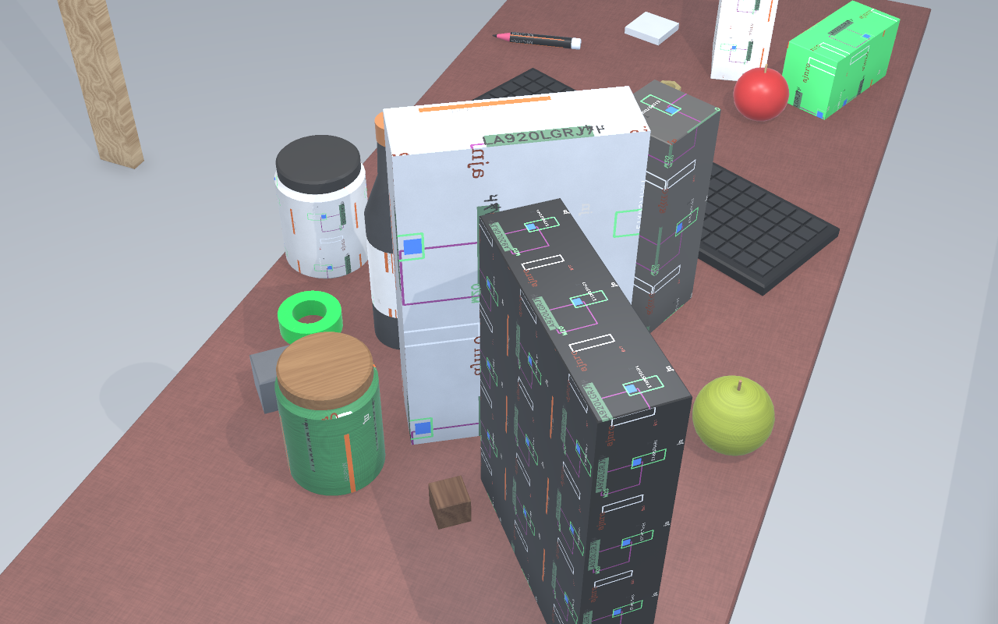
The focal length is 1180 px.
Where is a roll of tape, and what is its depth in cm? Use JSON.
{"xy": [308, 307], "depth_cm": 111.4}
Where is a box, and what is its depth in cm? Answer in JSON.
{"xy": [839, 58], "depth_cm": 132.1}
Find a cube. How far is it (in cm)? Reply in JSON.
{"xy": [450, 502], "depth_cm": 92.4}
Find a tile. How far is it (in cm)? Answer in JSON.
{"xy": [652, 28], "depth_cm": 150.4}
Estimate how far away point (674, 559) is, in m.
0.919
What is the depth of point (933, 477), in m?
1.827
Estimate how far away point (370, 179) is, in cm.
127.9
